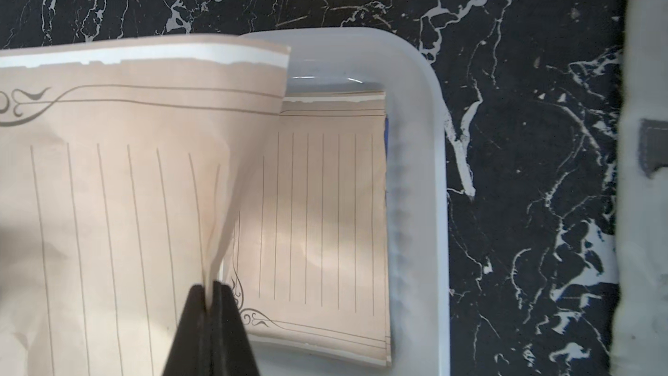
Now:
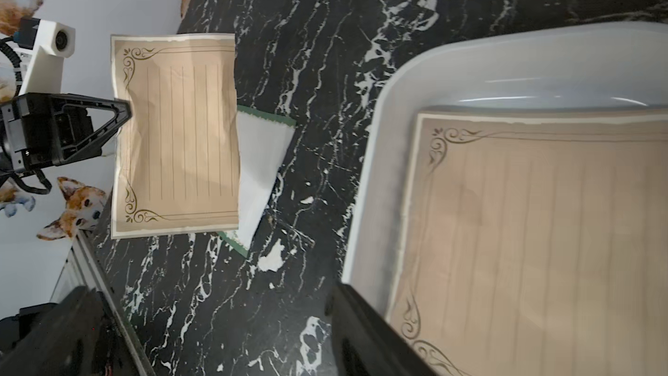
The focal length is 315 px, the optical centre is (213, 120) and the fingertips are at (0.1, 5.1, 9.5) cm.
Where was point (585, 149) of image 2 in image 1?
[338, 122]
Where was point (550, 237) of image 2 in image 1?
[322, 195]
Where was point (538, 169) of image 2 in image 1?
[312, 140]
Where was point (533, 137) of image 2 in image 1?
[308, 113]
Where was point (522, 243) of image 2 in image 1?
[305, 204]
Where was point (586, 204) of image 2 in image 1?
[340, 165]
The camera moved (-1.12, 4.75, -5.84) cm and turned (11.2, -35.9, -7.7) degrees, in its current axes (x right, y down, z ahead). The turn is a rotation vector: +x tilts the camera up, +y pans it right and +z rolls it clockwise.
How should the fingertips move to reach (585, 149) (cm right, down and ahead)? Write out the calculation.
Same point in image 1: (338, 122)
Lens distortion: small
Without the rotation = (338, 122) rotated by (-11.2, 35.9, 7.7) degrees = (714, 264)
Parallax in x = 714 − 585 = 129 px
Pixels from centre = 714 − 213 = 501 px
Depth = (focal length × move right − pixels from centre × move ahead) / parallax = (315 × (-1.12) − 501 × (-5.84)) / 129 = (-352.8 − (-2925.84)) / 129 = 2573.04 / 129 = 19.9 cm
Right of the camera ≈ 23.7 cm
Down from the camera ≈ 1.7 cm
Offset = (right, down, depth) − fingertips = (23.7, 1.7, 19.9) − (0.1, 5.1, 9.5) = (23.6, -3.4, 10.4) cm
Would the fingertips close on that exact spot? no
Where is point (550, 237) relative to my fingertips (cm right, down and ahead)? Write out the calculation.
Same point in image 1: (322, 195)
Lens distortion: small
Without the rotation = (322, 195) rotated by (-11.2, 35.9, 7.7) degrees = (669, 391)
Parallax in y = 391 − 237 = 154 px
Pixels from centre = 391 − 120 = 271 px
Depth = (focal length × move down − pixels from centre × move ahead) / parallax = (315 × 4.75 − 271 × (-5.84)) / 154 = (1496.25 − (-1582.64)) / 154 = 3078.89 / 154 = 20.0 cm
Right of the camera ≈ 21.5 cm
Down from the camera ≈ 6.9 cm
Offset = (right, down, depth) − fingertips = (21.5, 6.9, 20.0) − (0.1, 5.1, 9.5) = (21.4, 1.8, 10.5) cm
Would the fingertips close on that exact spot? no
